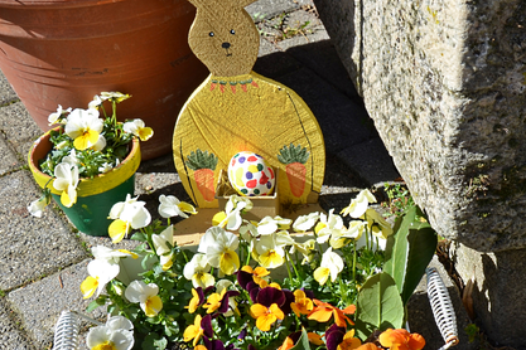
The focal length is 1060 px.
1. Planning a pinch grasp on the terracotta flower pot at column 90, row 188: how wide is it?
roughly 0.121 m
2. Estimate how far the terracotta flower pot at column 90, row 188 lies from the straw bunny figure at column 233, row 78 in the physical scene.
roughly 0.203 m
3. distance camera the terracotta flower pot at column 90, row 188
roughly 1.185 m
